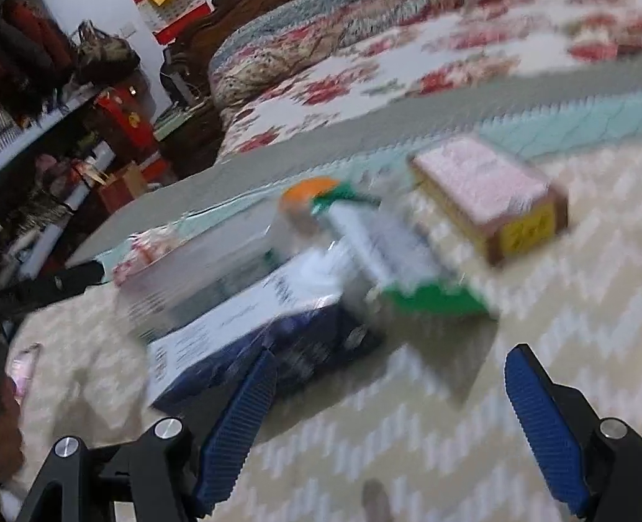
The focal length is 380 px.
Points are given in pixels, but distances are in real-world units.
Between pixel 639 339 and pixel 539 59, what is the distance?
617 mm

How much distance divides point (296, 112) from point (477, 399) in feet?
2.800

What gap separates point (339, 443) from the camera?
0.544 feet

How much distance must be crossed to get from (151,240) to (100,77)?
6.764 ft

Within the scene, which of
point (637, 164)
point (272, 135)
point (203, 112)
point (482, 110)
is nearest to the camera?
point (637, 164)

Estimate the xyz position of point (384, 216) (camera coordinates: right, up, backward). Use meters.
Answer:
(0.032, 0.023, -0.192)

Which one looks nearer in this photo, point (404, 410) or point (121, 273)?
point (404, 410)

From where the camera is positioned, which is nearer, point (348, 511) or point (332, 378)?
point (348, 511)

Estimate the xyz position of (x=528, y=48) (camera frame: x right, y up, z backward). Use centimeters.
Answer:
(39.4, 43.1, -59.5)

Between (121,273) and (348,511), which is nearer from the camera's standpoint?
(348,511)

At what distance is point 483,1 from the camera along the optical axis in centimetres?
107.2

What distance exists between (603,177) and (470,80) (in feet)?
1.522

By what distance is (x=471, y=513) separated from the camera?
4.56 inches

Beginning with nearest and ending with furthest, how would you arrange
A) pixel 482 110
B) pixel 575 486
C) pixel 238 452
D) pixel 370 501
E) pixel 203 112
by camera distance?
pixel 575 486, pixel 238 452, pixel 370 501, pixel 482 110, pixel 203 112

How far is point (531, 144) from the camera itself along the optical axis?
0.868 ft

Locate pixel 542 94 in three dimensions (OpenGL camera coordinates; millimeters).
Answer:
(226, 178, -326)

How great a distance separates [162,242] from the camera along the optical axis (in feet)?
0.998

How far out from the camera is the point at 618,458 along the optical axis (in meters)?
0.051

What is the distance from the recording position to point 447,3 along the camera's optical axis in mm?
1132

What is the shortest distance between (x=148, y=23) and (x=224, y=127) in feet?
4.022

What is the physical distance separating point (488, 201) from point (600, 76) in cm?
29.6

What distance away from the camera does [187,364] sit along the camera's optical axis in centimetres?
17.7

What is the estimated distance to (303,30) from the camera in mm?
1493
